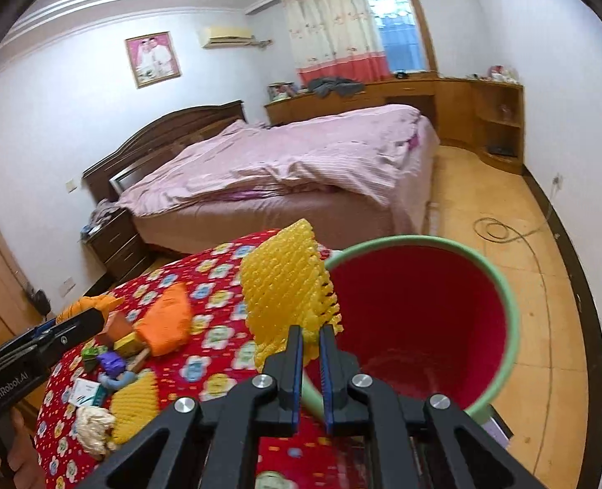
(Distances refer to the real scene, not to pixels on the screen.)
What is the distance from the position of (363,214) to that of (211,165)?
1.32 m

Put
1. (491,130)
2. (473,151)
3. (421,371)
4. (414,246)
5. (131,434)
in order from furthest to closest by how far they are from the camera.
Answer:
(473,151) > (491,130) > (421,371) > (414,246) > (131,434)

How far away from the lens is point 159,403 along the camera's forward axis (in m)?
0.22

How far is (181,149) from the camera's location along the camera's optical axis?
2.23m

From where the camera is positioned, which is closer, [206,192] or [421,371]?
[421,371]

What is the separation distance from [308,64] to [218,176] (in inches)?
110.41

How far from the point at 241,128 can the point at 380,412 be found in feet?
10.01

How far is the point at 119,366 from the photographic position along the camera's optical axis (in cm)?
25.3

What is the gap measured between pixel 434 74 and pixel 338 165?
9.241 feet

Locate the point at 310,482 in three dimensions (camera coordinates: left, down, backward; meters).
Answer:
(-0.005, 0.176, -0.128)

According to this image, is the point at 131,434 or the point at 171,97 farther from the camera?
the point at 171,97

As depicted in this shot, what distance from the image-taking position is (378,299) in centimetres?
34.1

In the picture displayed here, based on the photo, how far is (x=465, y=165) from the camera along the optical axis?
1878 millimetres

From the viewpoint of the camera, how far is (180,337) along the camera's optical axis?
0.28 m

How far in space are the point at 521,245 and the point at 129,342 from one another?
1541mm

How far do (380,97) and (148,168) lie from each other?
2574mm

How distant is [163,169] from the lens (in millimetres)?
1954

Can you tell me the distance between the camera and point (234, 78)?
2776mm

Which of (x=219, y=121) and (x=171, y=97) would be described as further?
(x=219, y=121)

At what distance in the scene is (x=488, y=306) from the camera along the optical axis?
0.726 feet

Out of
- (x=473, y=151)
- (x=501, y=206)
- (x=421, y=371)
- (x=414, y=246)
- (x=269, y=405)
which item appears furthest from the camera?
(x=473, y=151)

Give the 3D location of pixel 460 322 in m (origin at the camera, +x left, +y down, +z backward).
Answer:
(-0.214, 0.100, -0.280)

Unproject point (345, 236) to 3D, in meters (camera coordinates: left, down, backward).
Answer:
(-0.140, -0.025, -0.801)
